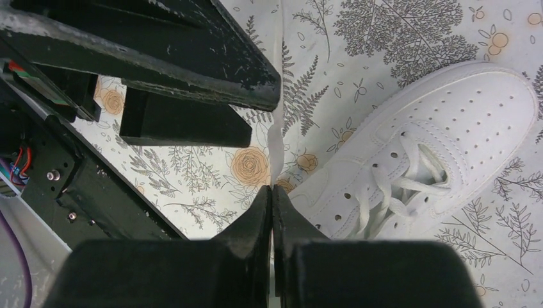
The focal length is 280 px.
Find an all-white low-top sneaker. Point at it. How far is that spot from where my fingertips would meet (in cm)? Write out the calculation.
Where the fingertips would meet: pixel (272, 191), depth ~ 14.9 cm
All-white low-top sneaker: pixel (432, 144), depth ~ 16.7 cm
Ahead = object depth - fingertip depth = 16.7 - 14.9 = 1.8 cm
Right of the fingertips ~ 9.7 cm
Down from the fingertips ~ -2.6 cm
Straight-line distance = sqrt(ahead**2 + right**2 + down**2) = sqrt(1.8**2 + 9.7**2 + (-2.6)**2) = 10.2 cm
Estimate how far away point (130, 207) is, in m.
0.32
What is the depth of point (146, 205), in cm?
32.0
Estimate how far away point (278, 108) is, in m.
0.26
